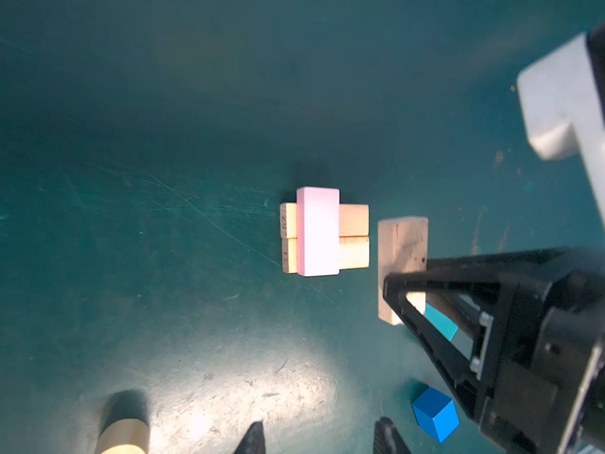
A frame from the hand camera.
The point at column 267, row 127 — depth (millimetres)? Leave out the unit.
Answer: 237
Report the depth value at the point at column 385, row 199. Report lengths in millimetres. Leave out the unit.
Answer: 282
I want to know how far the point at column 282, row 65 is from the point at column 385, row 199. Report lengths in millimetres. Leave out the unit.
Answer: 136
